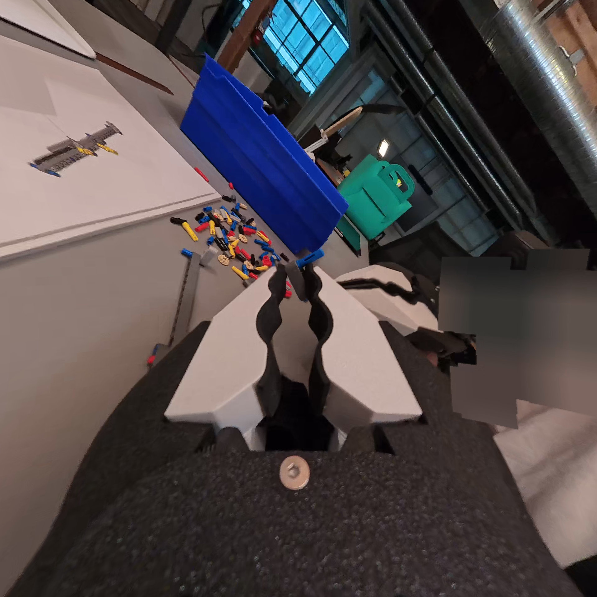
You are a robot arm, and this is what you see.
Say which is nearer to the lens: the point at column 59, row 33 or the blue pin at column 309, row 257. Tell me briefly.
The blue pin at column 309, row 257 is closest.
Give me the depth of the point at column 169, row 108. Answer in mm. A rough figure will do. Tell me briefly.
Close to 405 mm.
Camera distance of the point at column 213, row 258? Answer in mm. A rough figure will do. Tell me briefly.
Estimated at 257 mm.
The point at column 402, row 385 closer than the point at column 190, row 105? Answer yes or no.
yes
